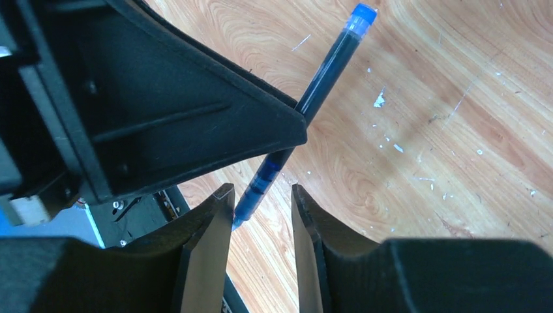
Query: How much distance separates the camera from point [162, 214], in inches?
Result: around 13.4 in
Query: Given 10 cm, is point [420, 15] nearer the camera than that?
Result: no
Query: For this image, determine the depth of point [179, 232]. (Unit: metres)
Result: around 0.083 m
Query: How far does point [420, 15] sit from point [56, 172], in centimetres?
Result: around 25.5 cm
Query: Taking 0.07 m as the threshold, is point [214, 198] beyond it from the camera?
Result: yes
